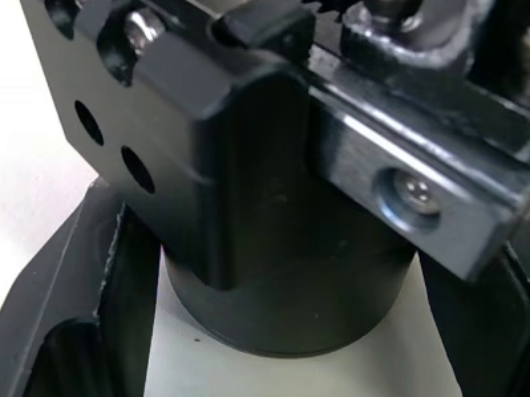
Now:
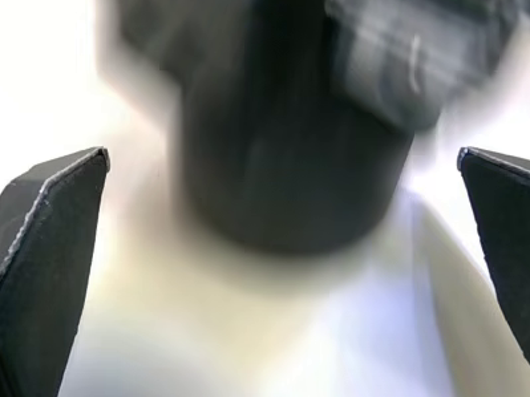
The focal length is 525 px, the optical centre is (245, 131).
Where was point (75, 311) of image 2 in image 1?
on the gripper
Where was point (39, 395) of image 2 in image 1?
on the gripper
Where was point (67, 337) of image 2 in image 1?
on the gripper
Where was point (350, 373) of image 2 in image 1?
out of view
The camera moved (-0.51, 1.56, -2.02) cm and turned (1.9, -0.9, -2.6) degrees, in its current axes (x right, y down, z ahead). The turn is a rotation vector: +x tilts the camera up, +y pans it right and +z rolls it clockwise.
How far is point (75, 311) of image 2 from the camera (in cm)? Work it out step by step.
Match in image 1: it moves with the camera, so can't triangulate
Depth: about 8.2 cm
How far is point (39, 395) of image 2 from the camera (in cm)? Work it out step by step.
Match in image 1: it moves with the camera, so can't triangulate
Depth: about 6.8 cm
